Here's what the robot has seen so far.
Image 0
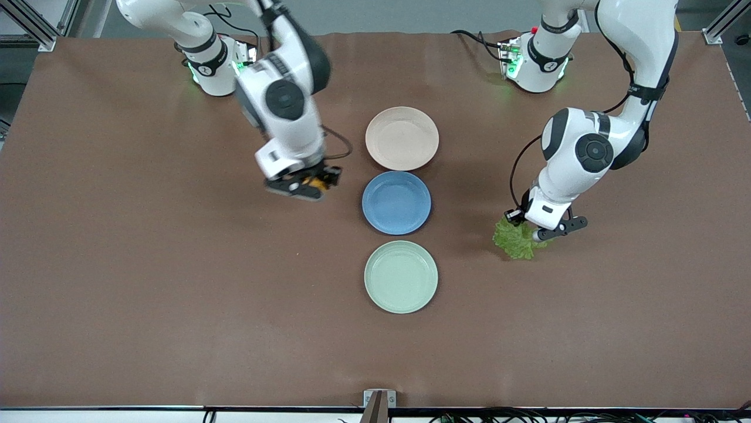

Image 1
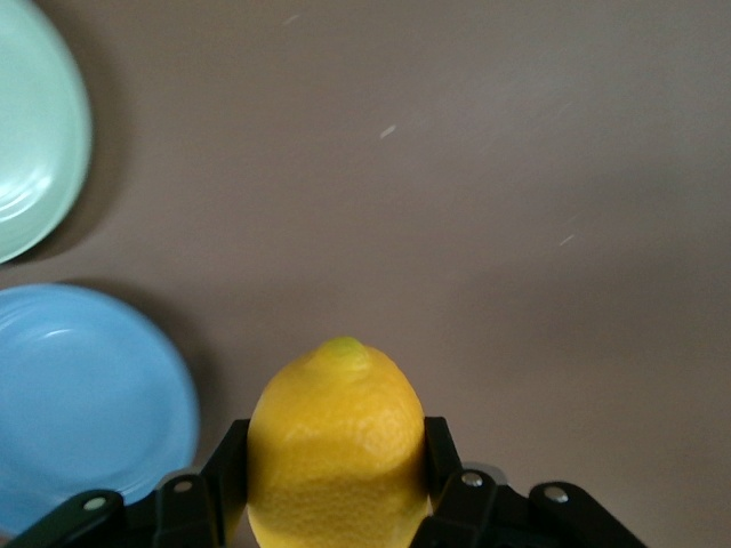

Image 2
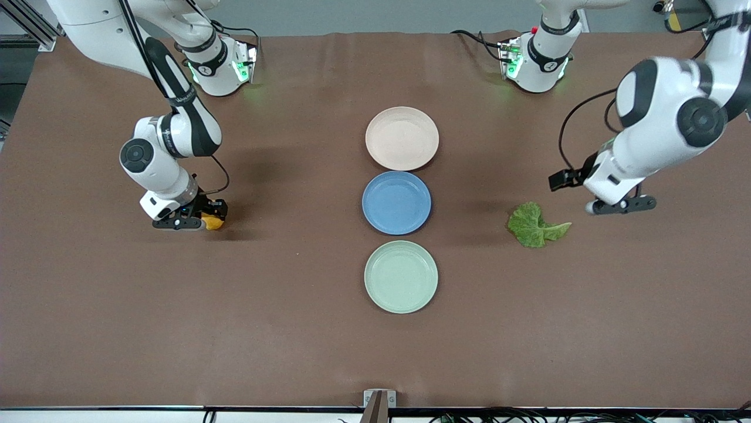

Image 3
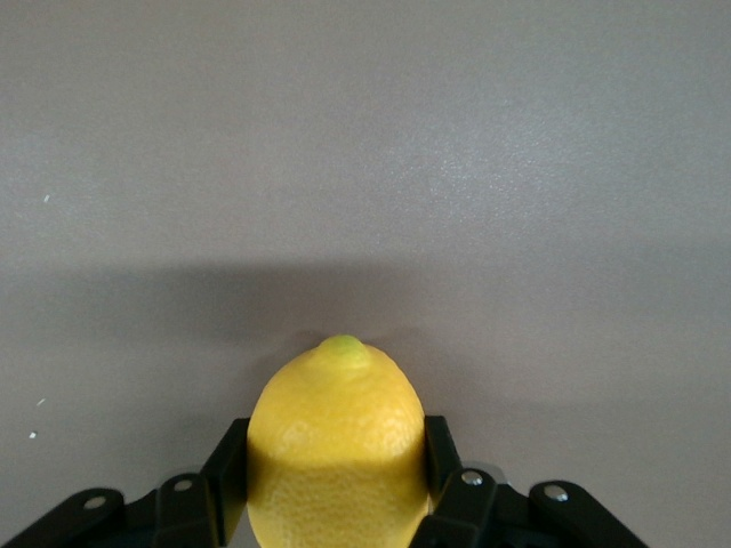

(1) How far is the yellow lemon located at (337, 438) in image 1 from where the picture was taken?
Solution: 12.4 centimetres
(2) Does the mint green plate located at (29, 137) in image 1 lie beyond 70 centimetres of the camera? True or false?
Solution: false
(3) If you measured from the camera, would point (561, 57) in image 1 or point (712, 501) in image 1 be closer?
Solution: point (561, 57) in image 1
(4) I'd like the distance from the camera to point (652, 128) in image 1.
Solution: 32.9 centimetres
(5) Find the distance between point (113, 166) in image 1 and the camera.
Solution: 31.8 centimetres
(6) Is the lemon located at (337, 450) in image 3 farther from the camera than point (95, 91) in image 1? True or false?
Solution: false
